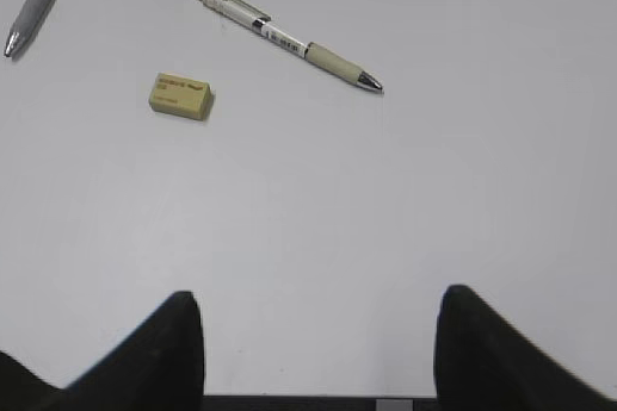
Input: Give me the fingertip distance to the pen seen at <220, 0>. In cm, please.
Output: Approximately 31.6 cm.
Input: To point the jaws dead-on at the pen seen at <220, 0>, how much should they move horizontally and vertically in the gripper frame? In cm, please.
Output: It's 6.1 cm to the left and 3.9 cm up.
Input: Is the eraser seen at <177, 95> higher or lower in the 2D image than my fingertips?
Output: The eraser seen at <177, 95> is higher in the 2D image.
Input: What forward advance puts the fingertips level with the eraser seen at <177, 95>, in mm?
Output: 253 mm.
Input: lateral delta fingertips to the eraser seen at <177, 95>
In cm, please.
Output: About 8.3 cm to the left, I think.
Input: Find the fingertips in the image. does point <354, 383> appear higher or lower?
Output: In the image, point <354, 383> appears lower than the fingertips.
